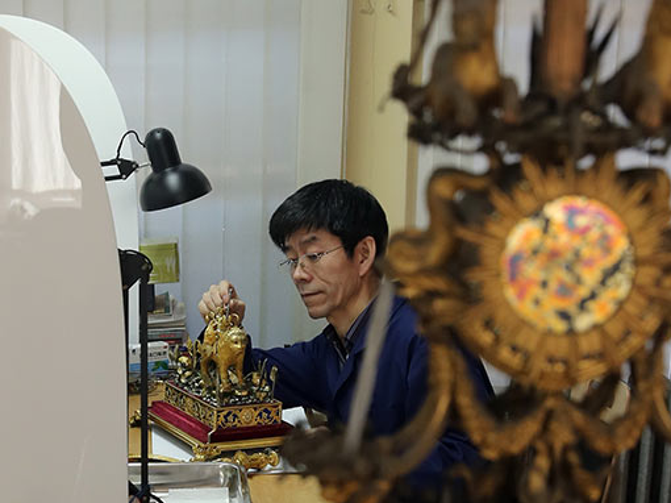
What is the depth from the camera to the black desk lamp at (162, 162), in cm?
267.2
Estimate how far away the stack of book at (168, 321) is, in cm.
318.9
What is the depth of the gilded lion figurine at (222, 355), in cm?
239.3
